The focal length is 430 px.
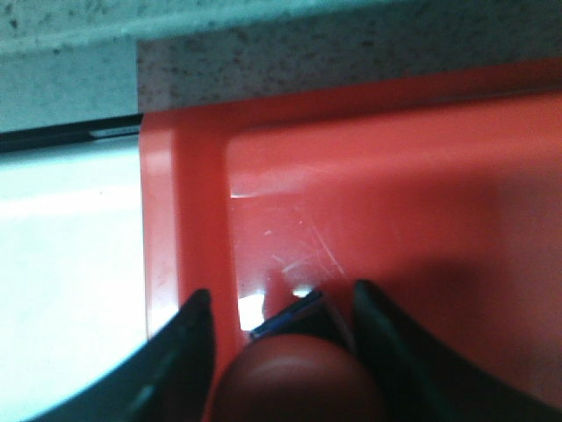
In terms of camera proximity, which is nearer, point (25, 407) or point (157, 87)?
point (157, 87)

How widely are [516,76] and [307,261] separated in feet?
0.32

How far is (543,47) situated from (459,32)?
1.08 inches

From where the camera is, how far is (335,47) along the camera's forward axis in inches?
3.90

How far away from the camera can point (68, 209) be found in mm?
186

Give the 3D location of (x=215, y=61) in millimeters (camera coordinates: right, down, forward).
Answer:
(-14, -32, 100)

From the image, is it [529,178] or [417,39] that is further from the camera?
[529,178]

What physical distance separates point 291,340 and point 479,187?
10.8cm

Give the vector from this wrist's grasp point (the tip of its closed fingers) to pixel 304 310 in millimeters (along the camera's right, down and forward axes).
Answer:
(6, 6, 32)

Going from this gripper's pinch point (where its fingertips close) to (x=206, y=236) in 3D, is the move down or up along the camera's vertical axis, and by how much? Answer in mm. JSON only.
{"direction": "up", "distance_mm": 19}

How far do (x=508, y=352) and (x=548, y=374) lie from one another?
1.5 centimetres

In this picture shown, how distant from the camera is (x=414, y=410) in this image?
0.06 metres

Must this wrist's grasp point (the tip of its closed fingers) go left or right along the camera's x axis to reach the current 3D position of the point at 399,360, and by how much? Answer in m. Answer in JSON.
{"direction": "right", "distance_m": 0.018}

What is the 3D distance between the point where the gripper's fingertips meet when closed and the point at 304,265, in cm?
5.3

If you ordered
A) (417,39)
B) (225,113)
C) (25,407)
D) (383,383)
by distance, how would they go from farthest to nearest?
(25,407)
(225,113)
(417,39)
(383,383)

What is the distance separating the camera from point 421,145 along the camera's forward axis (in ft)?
0.55

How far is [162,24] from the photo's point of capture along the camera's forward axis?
0.09m

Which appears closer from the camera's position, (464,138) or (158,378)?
(158,378)

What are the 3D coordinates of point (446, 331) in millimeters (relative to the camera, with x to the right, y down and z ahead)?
(61, 48, 159)

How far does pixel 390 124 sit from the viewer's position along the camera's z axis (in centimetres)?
17.0

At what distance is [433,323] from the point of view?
16.0cm

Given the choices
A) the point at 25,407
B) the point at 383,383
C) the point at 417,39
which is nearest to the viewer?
the point at 383,383

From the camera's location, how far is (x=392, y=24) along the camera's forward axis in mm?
91

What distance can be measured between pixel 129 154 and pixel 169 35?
0.11 metres

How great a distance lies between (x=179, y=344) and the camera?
0.277ft

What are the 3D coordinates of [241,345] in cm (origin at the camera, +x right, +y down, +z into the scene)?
(-1.4, 5.5, 16.7)

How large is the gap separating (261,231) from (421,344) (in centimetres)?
9.8
